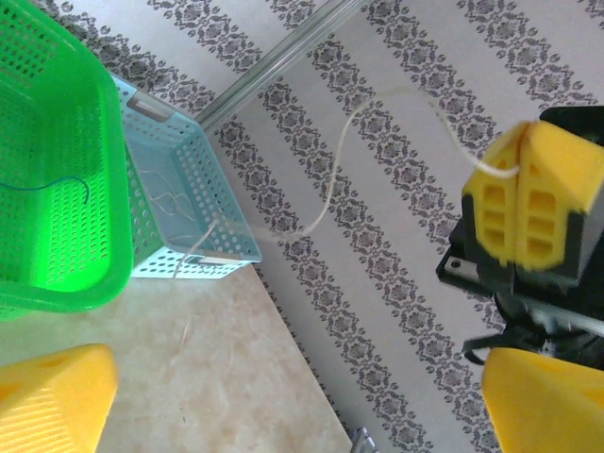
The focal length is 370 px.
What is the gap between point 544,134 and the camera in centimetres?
14.9

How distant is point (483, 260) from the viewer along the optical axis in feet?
0.619

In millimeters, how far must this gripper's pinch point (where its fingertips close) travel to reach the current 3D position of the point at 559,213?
128

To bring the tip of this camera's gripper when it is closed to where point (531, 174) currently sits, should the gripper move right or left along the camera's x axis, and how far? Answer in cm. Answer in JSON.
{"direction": "right", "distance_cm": 9.7}

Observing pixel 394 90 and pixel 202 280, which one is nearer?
pixel 202 280

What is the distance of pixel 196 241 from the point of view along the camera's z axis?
0.604m

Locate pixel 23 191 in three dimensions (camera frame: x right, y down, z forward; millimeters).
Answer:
(-284, -40, 383)

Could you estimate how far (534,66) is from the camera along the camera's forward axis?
2.040 ft

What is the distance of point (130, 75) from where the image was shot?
63.4 cm

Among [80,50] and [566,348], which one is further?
[80,50]

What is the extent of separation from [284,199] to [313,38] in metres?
0.333

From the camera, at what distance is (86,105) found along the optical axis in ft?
1.489

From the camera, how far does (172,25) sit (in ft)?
1.936

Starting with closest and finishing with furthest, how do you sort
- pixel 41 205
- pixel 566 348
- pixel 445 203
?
pixel 566 348 → pixel 41 205 → pixel 445 203

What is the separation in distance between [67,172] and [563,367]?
1.510 ft

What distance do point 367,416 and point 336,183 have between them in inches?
18.28

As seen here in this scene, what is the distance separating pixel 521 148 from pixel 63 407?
0.175 m

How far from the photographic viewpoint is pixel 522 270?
0.587 feet

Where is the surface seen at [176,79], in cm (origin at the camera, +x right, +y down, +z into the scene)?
(-22.7, -28.4, 69.9)

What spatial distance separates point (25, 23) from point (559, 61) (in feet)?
2.520

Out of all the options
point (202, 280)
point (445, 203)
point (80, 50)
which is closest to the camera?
point (80, 50)

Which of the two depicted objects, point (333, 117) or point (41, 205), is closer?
point (41, 205)

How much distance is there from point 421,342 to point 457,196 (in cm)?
27.6

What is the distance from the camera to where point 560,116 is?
0.743ft

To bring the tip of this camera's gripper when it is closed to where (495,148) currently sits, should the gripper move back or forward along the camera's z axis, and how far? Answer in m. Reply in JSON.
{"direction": "forward", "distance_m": 0.072}

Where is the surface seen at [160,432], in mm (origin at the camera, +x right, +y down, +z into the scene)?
(-134, 202, 366)

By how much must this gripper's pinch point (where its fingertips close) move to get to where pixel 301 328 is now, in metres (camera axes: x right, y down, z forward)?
(0.011, 0.172, 0.680)
